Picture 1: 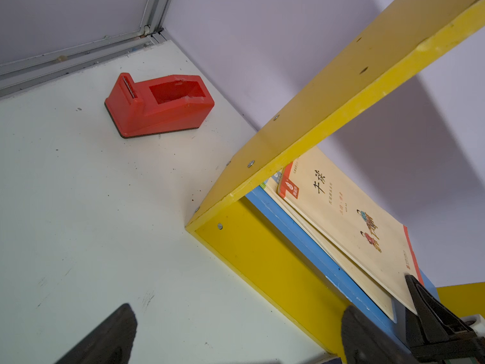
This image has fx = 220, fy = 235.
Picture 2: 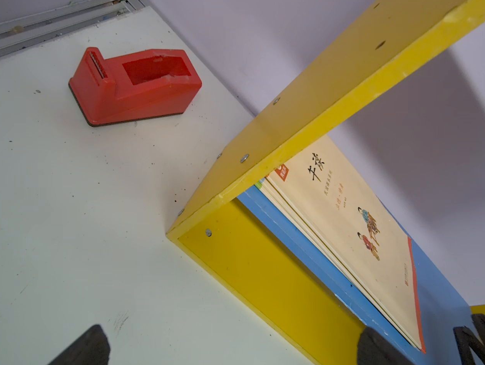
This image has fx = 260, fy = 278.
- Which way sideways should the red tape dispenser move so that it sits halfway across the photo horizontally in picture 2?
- right
